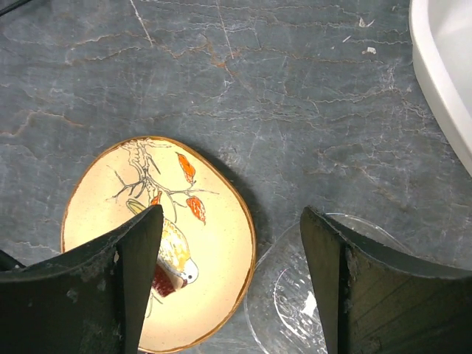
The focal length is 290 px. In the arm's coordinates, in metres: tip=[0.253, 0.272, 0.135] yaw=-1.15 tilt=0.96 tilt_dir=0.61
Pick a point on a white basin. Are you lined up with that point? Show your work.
White basin: pixel (439, 22)
Going straight down, the gripper lands at: (266, 203)
Gap right in the image ≈ 0.141 m
Gap up in the image ≈ 0.141 m
Image right, in the arm's axes = (cos(yaw), sin(yaw)) = (cos(-1.15), sin(-1.15)) = (0.408, -0.913)
Image up, in the arm's axes = (-sin(yaw), cos(yaw)) = (0.913, 0.408)
Move = gap right * image right + gap up * image up = 0.141 * (0.408, -0.913) + 0.141 * (0.913, 0.408) = (0.186, -0.071) m
New position = tip + move = (0.253, 0.272) + (0.186, -0.071) = (0.439, 0.201) m
Length of the move = sqrt(0.186^2 + (-0.071)^2) = 0.199 m
Lined up (within 0.02 m)? 0.199 >= 0.02, so no
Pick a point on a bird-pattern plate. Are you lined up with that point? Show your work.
Bird-pattern plate: pixel (205, 259)
Going straight down, the gripper lands at: (266, 203)
Gap right in the image ≈ -0.057 m
Gap up in the image ≈ -0.052 m
Image right, in the arm's axes = (cos(yaw), sin(yaw)) = (cos(-1.15), sin(-1.15)) = (0.408, -0.913)
Image up, in the arm's axes = (-sin(yaw), cos(yaw)) = (0.913, 0.408)
Move = gap right * image right + gap up * image up = -0.057 * (0.408, -0.913) + (-0.052) * (0.913, 0.408) = (-0.071, 0.031) m
New position = tip + move = (0.253, 0.272) + (-0.071, 0.031) = (0.182, 0.303) m
Length of the move = sqrt((-0.071)^2 + 0.031^2) = 0.077 m
Lined up (within 0.02 m)? 0.077 >= 0.02, so no
